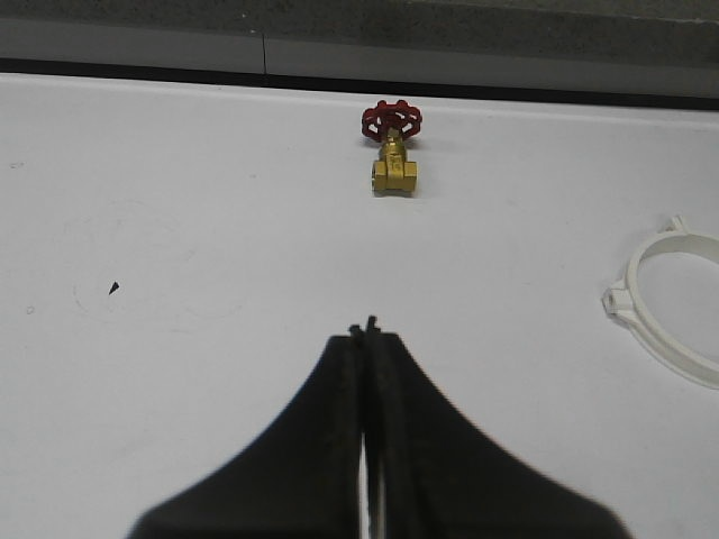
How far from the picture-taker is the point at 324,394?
9.5 cm

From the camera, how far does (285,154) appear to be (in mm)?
472

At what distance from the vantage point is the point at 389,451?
0.257 feet

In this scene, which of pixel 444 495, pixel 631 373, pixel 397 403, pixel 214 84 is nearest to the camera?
pixel 444 495

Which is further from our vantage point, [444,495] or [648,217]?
[648,217]

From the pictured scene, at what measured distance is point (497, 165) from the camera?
484mm

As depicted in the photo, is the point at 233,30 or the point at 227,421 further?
the point at 233,30

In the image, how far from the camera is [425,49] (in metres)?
0.500

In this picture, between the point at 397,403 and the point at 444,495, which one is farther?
the point at 397,403

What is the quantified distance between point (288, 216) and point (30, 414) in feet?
0.693

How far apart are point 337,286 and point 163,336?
12.0cm

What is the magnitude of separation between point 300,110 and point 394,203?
138 mm

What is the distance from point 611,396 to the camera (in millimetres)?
357

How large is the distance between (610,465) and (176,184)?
0.362m

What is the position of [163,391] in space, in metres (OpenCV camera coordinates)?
(-0.120, 0.089, 0.337)

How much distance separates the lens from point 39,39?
0.493 meters

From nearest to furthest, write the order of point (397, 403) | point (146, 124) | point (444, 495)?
1. point (444, 495)
2. point (397, 403)
3. point (146, 124)

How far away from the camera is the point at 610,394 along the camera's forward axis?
35.8 centimetres

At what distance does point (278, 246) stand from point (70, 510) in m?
0.205

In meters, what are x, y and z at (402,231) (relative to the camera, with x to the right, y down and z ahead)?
(0.033, -0.010, 0.430)

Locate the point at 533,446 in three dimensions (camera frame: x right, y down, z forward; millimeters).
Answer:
(104, 121, 334)

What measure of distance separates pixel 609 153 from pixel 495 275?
0.191m

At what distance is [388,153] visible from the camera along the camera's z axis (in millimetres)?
446
